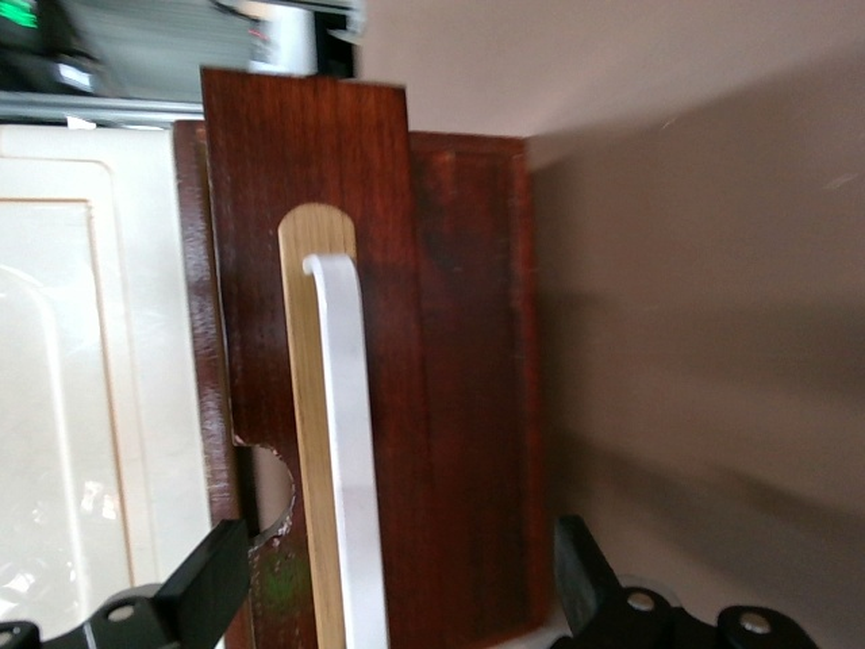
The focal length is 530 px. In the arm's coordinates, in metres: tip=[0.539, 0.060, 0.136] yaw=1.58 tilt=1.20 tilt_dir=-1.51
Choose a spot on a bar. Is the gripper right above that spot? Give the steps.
Bar: at (348, 460)
Spot straight below the gripper: (713, 431)
Gap right in the picture: about -0.027 m
Gap up in the picture: about 0.003 m
Picture right, in the arm's axes = (cos(yaw), sin(yaw)) = (cos(1.58), sin(1.58)) = (-0.009, 1.000)
Picture up, in the arm's axes = (-sin(yaw), cos(yaw)) = (-1.000, -0.009)
Move = gap right * picture right + gap up * picture up = -0.027 * (-0.009, 1.000) + 0.003 * (-1.000, -0.009) = (-0.003, -0.027) m
Target = tip + move = (0.539, 0.060) + (-0.003, -0.027) = (0.536, 0.033) m
Length of the move = sqrt((-0.003)^2 + (-0.027)^2) = 0.027 m
Lined up (within 0.02 m)? 0.027 >= 0.02, so no
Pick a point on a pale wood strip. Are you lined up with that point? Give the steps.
Pale wood strip: at (307, 433)
Spot straight below the gripper: (713, 431)
Gap right in the picture: about -0.051 m
Gap up in the picture: about 0.005 m
Picture right, in the arm's axes = (cos(yaw), sin(yaw)) = (cos(1.58), sin(1.58)) = (-0.009, 1.000)
Picture up, in the arm's axes = (-sin(yaw), cos(yaw)) = (-1.000, -0.009)
Move = gap right * picture right + gap up * picture up = -0.051 * (-0.009, 1.000) + 0.005 * (-1.000, -0.009) = (-0.005, -0.051) m
Target = tip + move = (0.539, 0.060) + (-0.005, -0.051) = (0.534, 0.009) m
Length of the move = sqrt((-0.005)^2 + (-0.051)^2) = 0.051 m
Lined up (within 0.02 m)? 0.051 >= 0.02, so no
